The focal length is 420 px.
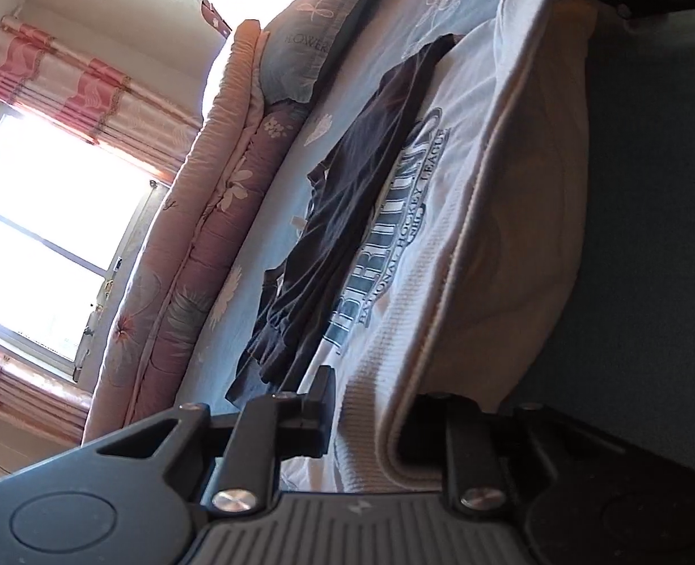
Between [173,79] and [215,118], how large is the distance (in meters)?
1.762

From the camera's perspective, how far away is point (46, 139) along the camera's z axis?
2.073m

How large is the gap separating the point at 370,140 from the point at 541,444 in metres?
0.428

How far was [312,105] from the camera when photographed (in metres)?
1.000

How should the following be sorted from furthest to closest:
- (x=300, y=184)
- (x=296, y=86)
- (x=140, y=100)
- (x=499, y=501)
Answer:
1. (x=140, y=100)
2. (x=296, y=86)
3. (x=300, y=184)
4. (x=499, y=501)

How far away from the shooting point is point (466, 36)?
35.1cm

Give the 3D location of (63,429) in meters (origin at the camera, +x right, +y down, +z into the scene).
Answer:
(-1.719, 0.885, 2.023)

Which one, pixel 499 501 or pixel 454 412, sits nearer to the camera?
pixel 499 501

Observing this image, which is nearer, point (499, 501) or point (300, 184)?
point (499, 501)

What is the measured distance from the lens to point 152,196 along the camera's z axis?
7.807 feet

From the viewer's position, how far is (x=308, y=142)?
2.716 ft

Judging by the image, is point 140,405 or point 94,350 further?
point 94,350

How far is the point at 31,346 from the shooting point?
2133 millimetres

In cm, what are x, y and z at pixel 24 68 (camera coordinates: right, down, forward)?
(-206.6, -133.9, 183.3)

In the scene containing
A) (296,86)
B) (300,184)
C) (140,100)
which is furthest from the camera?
(140,100)

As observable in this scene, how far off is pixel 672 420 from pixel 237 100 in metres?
1.111

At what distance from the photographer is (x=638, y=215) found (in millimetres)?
150

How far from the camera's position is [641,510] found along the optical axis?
5.0 cm

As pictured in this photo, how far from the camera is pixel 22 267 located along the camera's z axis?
2.114 m

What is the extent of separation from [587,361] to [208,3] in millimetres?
1918

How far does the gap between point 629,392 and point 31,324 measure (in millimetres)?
2971

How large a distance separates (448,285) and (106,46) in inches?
117.23

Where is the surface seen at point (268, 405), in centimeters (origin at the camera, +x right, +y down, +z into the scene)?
(-2.0, 3.0, 10.0)
